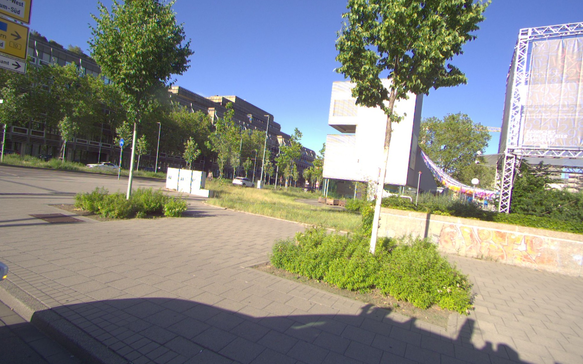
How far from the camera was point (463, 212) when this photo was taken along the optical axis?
12578 mm

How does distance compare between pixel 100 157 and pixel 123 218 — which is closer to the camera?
pixel 123 218

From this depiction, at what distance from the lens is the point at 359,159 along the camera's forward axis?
111 ft

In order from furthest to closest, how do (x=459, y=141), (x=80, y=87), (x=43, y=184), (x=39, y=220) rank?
(x=459, y=141) > (x=80, y=87) > (x=43, y=184) > (x=39, y=220)

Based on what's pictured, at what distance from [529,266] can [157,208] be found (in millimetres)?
9622

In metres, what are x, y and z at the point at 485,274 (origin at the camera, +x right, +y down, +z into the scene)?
(3.86, 1.78, 5.99)

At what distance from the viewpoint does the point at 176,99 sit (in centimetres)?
942

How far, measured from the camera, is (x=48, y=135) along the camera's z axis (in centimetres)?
5806

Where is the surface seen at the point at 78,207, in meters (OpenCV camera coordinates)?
(-5.94, 0.69, 8.54)

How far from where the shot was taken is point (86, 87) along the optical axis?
52436 millimetres

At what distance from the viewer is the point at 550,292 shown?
5.30 m

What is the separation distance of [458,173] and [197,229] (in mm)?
83753

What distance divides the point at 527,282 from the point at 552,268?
1803mm

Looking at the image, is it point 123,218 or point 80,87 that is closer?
point 123,218

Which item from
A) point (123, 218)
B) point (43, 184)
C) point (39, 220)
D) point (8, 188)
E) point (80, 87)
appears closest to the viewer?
point (39, 220)

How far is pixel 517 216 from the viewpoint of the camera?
11.7 meters

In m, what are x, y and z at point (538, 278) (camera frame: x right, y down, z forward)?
(5.10, 1.92, 6.20)

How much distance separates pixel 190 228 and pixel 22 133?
6466 centimetres

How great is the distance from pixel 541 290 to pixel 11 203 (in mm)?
12263

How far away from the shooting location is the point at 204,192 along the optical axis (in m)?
18.6

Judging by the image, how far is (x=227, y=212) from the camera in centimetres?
1108

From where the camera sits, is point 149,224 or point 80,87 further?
point 80,87

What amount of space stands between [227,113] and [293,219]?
18027 mm
